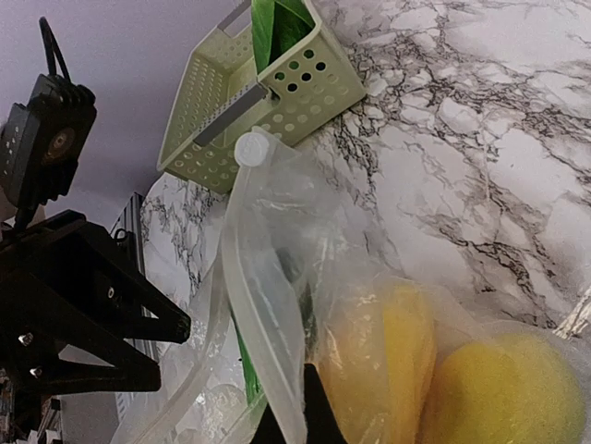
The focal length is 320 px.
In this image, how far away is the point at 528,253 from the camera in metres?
0.136

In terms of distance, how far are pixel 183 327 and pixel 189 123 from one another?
0.951 ft

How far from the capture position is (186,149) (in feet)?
0.902

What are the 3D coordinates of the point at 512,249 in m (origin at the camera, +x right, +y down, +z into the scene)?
(0.122, 0.016, 0.143)

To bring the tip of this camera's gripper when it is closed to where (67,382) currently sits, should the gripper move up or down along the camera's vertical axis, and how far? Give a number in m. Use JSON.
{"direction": "down", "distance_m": 0.022}

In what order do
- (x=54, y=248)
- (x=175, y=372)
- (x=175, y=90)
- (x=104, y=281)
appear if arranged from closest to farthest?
(x=54, y=248)
(x=104, y=281)
(x=175, y=372)
(x=175, y=90)

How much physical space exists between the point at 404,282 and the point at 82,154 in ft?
2.051

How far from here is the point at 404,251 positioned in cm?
18.8

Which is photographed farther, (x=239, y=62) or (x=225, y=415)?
(x=239, y=62)

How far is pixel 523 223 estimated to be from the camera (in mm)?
143

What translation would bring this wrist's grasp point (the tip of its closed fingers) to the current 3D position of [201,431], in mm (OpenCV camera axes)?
(-74, 126, 127)

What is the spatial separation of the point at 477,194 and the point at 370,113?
0.122 metres

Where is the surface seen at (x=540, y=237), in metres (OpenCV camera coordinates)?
(0.135, 0.010, 0.133)

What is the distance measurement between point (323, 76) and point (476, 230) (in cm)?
16.3

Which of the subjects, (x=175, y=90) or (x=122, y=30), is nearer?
(x=122, y=30)

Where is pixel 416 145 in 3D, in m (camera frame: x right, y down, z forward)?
(0.092, -0.053, 0.212)

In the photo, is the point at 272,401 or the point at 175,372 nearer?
the point at 272,401

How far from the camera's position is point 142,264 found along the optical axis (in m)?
0.448

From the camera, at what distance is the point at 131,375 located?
0.362 ft

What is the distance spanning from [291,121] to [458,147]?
0.473 ft

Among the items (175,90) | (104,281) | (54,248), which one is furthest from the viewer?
(175,90)

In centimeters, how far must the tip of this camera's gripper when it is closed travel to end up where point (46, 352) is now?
11.4

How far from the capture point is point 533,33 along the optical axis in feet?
0.552

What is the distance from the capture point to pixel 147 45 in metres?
0.466

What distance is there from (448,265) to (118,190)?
650 mm

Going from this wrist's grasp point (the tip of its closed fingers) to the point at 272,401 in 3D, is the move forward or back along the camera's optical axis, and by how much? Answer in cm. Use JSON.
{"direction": "back", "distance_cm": 2.2}

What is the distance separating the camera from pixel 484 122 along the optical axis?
18.0cm
